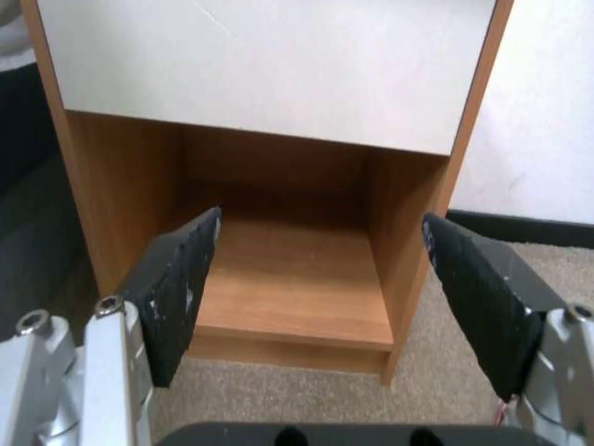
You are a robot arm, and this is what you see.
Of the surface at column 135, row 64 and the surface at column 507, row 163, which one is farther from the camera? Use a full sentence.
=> Of the two, the surface at column 507, row 163 and the surface at column 135, row 64, the farther is the surface at column 507, row 163.
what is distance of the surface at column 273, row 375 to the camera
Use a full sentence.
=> From the lens, the surface at column 273, row 375 is about 18 inches away.
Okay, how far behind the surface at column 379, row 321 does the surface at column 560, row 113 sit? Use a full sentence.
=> Behind the surface at column 379, row 321, at a greater camera distance, sits the surface at column 560, row 113, by 5 inches.
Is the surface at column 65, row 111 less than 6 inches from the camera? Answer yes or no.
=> no
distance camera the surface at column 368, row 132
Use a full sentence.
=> The distance between the lens and the surface at column 368, row 132 is 11 inches.
